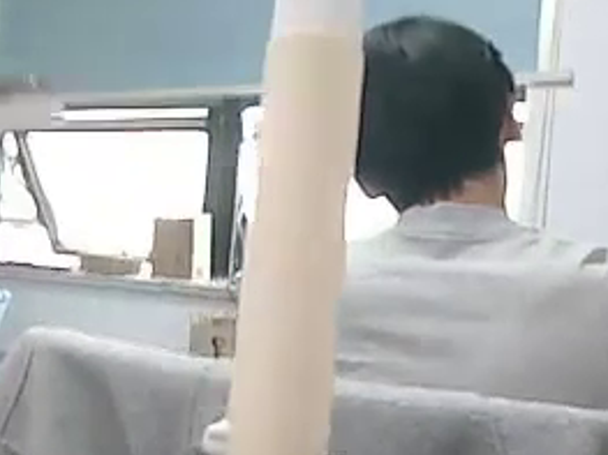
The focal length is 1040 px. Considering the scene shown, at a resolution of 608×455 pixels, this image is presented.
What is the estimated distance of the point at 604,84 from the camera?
190.6 cm

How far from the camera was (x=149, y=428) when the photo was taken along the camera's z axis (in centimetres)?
64.5

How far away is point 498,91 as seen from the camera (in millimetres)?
901

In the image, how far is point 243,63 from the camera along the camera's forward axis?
245.6 cm

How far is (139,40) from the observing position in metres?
2.658

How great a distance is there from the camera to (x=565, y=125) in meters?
1.950

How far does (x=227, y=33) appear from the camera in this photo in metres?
2.488

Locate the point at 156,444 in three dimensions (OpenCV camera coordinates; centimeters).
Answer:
(-9.2, 13.5, 64.6)

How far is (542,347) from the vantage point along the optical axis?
749 mm

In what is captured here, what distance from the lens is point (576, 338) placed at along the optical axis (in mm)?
748
